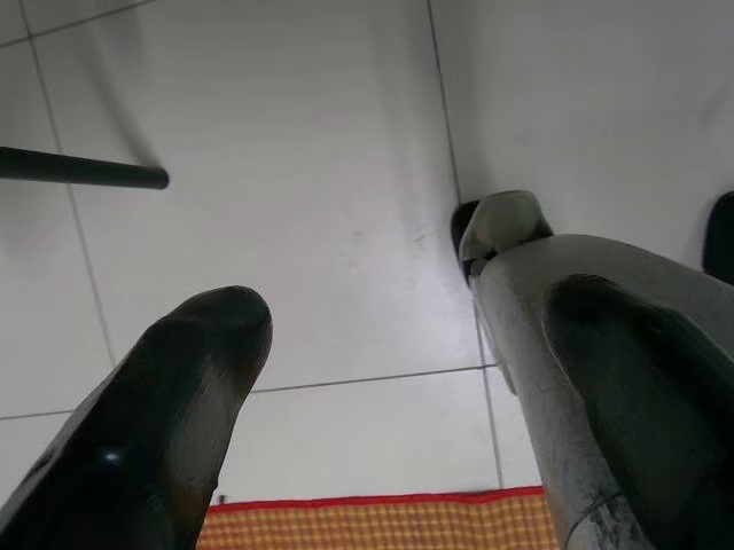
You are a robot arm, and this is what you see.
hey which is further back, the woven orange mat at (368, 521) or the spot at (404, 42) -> The woven orange mat at (368, 521)
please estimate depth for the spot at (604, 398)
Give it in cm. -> Roughly 8.0 centimeters
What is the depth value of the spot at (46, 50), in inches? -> Roughly 23.7 inches
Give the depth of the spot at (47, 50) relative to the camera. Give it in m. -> Roughly 0.602 meters
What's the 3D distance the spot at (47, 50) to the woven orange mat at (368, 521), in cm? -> Roughly 76.6 centimeters
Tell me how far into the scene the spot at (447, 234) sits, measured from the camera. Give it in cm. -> Roughly 57.9 centimeters
